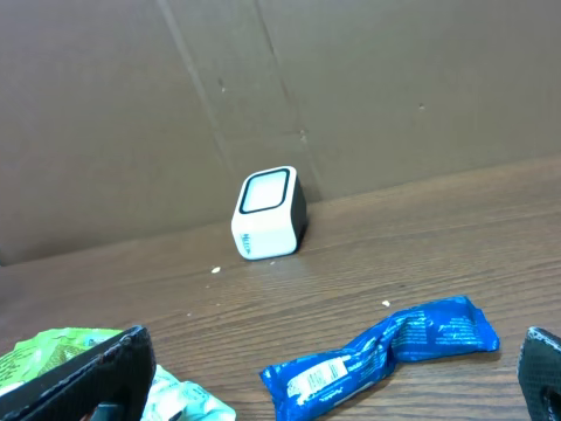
Give the two-axis move, ignoring depth, that centers the gripper on the green packet near (180, 401).
114 millimetres left / 174 millimetres down
Are my fingertips within 500 millimetres of the blue packet near (440, 329)? True or false?
True
Would the gripper still be short of the green packet near (180, 401) after advancing 95 millimetres in the direction it points? True or false?
True
